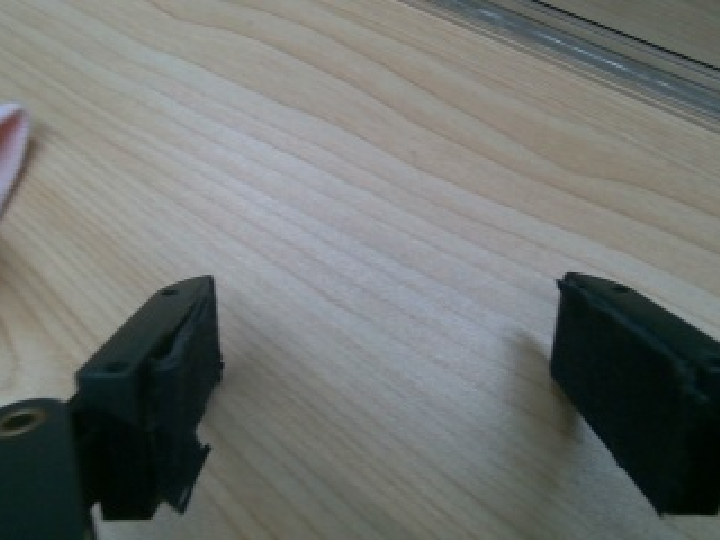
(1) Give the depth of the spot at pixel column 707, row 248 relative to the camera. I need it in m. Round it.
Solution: 0.12
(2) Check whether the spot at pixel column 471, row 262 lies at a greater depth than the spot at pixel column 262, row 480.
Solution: yes
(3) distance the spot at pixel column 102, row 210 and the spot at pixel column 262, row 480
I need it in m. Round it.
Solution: 0.08
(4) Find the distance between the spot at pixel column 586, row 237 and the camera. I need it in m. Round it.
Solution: 0.12
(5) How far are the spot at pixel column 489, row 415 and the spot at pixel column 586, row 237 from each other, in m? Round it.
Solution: 0.05
